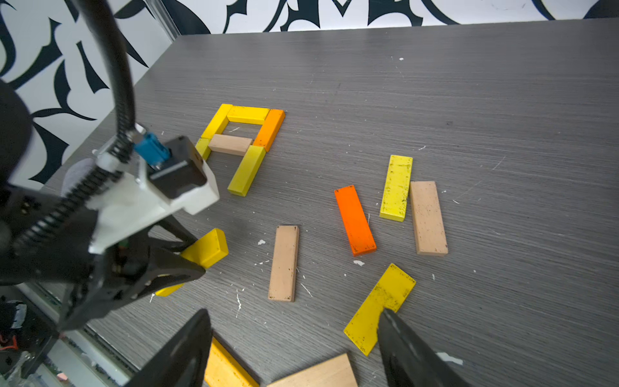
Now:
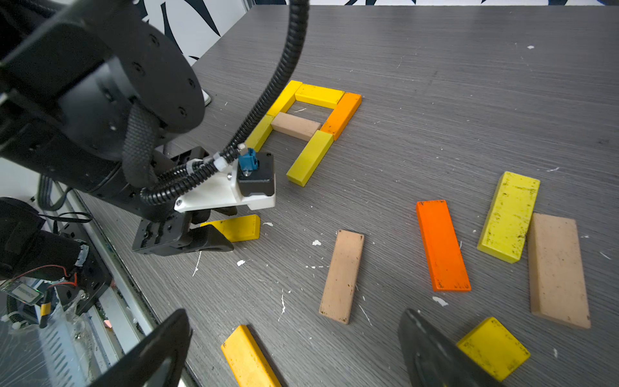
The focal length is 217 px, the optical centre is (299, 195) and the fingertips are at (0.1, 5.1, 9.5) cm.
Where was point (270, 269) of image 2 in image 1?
[223, 275]
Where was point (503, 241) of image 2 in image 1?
[393, 206]
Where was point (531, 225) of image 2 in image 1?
[410, 191]
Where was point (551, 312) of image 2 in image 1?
[425, 249]
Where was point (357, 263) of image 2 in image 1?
[294, 250]
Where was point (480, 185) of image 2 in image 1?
[378, 168]
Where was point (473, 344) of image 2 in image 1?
[380, 287]
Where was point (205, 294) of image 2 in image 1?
[165, 315]
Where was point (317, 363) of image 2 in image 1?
[273, 341]
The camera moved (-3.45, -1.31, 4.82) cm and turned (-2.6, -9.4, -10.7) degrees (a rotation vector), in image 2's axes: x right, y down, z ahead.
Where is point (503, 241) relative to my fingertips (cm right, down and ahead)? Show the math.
In image 1: (393, 206)
Lens distortion: small
Corrected for the turn = (393, 206) rotated by (2.6, 9.4, 10.7) degrees = (435, 219)
Disparity in x = 435 - 503 = -68 px
Pixels from centre = 435 - 299 = 136 px
Depth = (focal length · move right - pixels from centre · move ahead) / disparity = (217 · (-3.45) - 136 · 4.82) / (-68) = (-748.65 - 655.52) / (-68) = -1404.17 / (-68) = 20.6 cm
Right of the camera ≈ 19.5 cm
Down from the camera ≈ 4.1 cm
From the fingertips = (right, down, depth) - fingertips = (19.5, 4.1, 20.6) - (0.1, 5.1, 9.5) = (19.4, -1.0, 11.1) cm
Would the fingertips close on that exact spot? no
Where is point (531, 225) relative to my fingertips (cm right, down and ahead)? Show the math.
In image 1: (410, 191)
Lens distortion: small
Corrected for the turn = (410, 191) rotated by (2.6, 9.4, 10.7) degrees = (459, 207)
Disparity in x = 459 - 531 = -72 px
Pixels from centre = 459 - 299 = 160 px
Depth = (focal length · move right - pixels from centre · move ahead) / disparity = (217 · (-3.45) - 160 · 4.82) / (-72) = (-748.65 - 771.2) / (-72) = -1519.85 / (-72) = 21.1 cm
Right of the camera ≈ 22.8 cm
Down from the camera ≈ 2.8 cm
From the fingertips = (right, down, depth) - fingertips = (22.8, 2.8, 21.1) - (0.1, 5.1, 9.5) = (22.7, -2.3, 11.6) cm
Would the fingertips close on that exact spot? no
